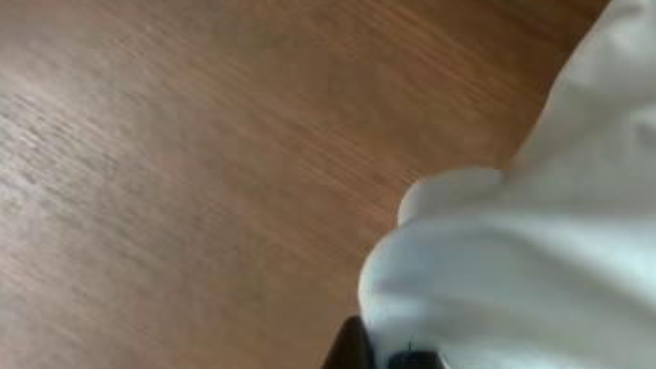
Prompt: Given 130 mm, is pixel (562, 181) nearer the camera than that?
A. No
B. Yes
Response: A

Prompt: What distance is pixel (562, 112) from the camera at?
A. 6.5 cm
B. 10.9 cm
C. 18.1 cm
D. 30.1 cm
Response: C

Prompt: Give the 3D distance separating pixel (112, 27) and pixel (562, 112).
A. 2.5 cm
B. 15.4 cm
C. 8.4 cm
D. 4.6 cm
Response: B

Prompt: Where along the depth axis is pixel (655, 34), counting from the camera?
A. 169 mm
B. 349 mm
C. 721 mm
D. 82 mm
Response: A

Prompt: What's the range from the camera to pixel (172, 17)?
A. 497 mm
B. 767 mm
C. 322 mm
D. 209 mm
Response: D

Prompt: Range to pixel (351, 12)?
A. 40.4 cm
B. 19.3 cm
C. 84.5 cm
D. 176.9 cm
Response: B

